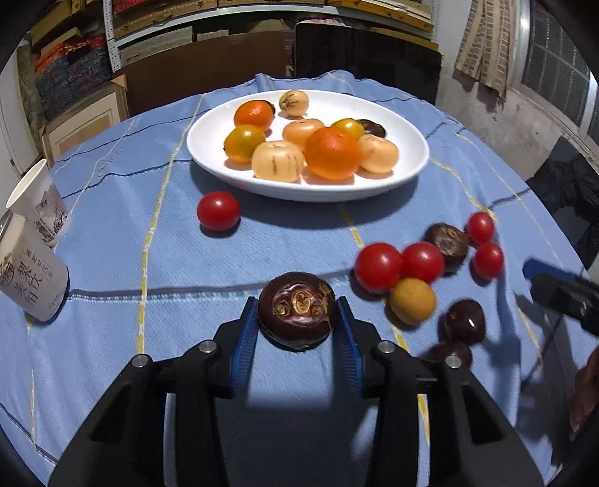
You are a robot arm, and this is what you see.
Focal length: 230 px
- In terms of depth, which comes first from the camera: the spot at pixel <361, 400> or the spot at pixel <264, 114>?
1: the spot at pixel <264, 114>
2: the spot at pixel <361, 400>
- 2: the spot at pixel <361, 400>
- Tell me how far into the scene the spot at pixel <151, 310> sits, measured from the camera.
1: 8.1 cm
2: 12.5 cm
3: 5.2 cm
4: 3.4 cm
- 2: 12.5 cm
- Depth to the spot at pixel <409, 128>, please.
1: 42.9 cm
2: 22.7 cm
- 2: 22.7 cm
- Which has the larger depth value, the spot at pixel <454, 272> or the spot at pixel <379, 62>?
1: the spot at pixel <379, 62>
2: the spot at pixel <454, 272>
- 1: the spot at pixel <379, 62>
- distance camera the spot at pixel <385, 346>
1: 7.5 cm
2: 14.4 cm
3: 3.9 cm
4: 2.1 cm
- 1: 7.5 cm
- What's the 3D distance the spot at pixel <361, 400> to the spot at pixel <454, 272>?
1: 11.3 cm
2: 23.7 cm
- 1: 11.3 cm
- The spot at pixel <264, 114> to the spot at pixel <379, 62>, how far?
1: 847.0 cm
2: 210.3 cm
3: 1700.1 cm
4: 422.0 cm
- 2: 210.3 cm
